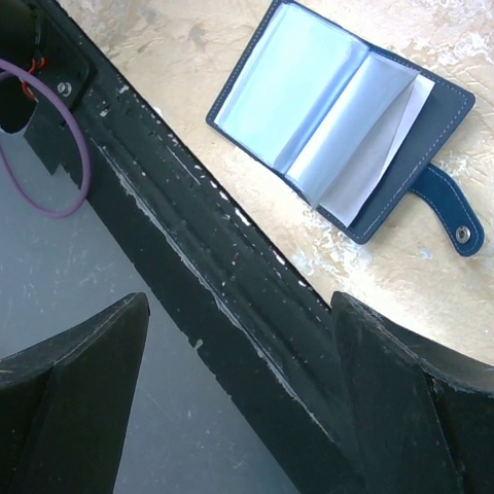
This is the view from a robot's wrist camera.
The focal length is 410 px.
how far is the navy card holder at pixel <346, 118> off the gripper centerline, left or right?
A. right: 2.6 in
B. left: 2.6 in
A
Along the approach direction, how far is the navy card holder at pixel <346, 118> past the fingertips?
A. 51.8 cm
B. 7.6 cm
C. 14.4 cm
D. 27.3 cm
C
